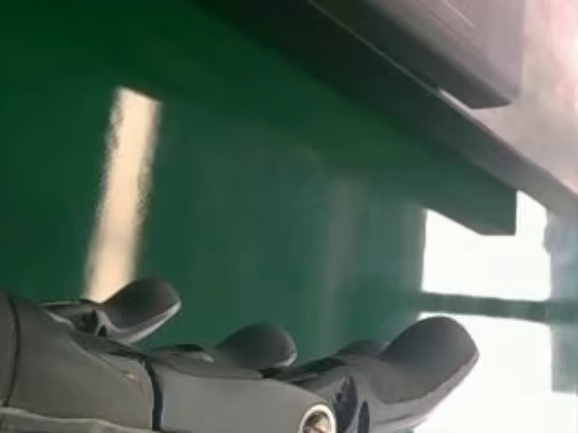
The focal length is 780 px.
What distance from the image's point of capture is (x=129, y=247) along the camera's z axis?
1.000 ft

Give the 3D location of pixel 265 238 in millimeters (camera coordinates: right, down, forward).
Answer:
(-11, 9, 368)

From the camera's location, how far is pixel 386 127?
0.446 metres

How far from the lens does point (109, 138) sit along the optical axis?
11.54 inches

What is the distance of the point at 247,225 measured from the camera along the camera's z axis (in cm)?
35.8

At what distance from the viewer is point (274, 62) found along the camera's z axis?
14.43 inches

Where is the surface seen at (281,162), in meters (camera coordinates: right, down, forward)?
(-0.004, -0.027, 0.374)

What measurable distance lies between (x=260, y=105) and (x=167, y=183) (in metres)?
0.068

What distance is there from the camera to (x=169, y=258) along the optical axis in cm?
32.1

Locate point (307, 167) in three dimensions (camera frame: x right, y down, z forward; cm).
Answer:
(0.9, -2.5, 39.0)

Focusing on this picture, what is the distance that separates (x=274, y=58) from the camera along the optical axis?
36.6 centimetres

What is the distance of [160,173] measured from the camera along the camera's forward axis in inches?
12.41

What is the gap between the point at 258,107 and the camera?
0.360m

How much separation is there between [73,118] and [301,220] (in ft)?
0.468

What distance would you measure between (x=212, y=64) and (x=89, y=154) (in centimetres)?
7.7
